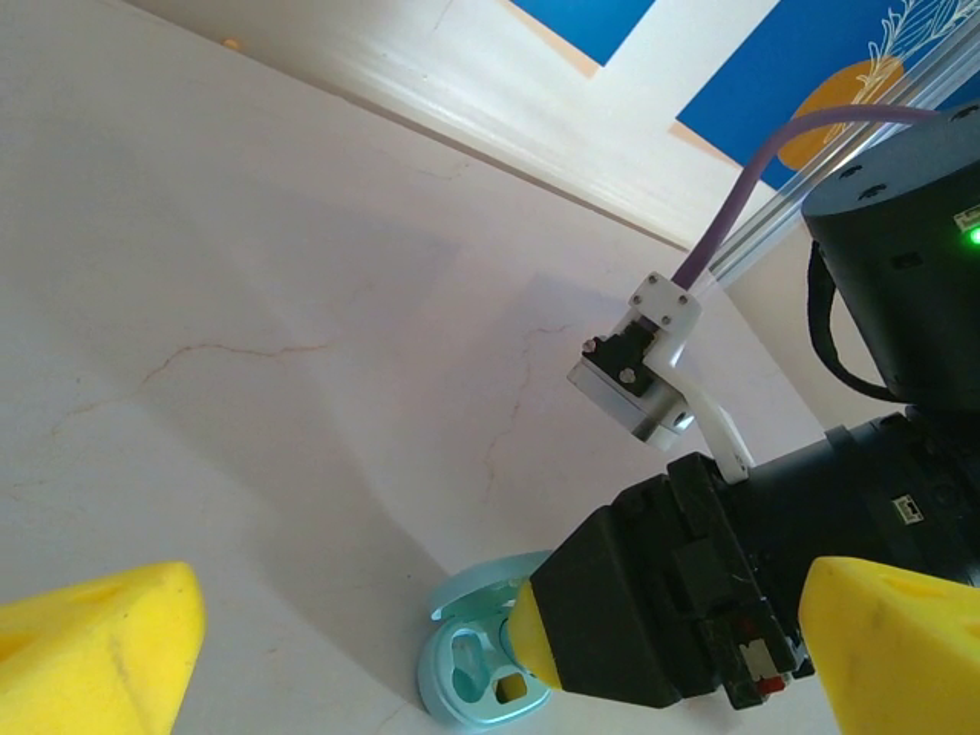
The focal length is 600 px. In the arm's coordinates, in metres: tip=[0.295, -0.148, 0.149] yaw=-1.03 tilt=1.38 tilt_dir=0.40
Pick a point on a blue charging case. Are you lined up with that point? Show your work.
Blue charging case: pixel (475, 688)
Going straight down, the gripper lands: below the picture
Gap right in the picture ≈ 0.075 m
Gap up in the picture ≈ 0.044 m
Picture right, in the arm's axes = (cos(yaw), sin(yaw)) = (cos(-1.03), sin(-1.03)) = (0.515, -0.857)
Picture up, in the arm's axes = (-sin(yaw), cos(yaw)) = (0.857, 0.515)
Move = gap right × picture right + gap up × picture up = 0.075 × (0.515, -0.857) + 0.044 × (0.857, 0.515) = (0.076, -0.042) m
Target = tip + move = (0.295, -0.148) + (0.076, -0.042) = (0.371, -0.190) m
Distance to move = √(0.076² + (-0.042)²) = 0.087 m
Lined up (within 0.02 m)? 0.087 ≥ 0.02, so no
